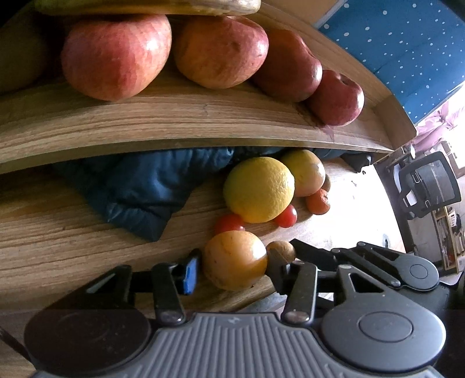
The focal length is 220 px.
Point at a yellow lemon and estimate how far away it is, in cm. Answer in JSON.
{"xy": [259, 187], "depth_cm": 16.4}
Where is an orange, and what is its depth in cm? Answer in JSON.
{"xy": [317, 202], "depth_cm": 23.1}
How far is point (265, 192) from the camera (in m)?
0.17
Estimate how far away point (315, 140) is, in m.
0.19
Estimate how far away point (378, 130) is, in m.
0.33
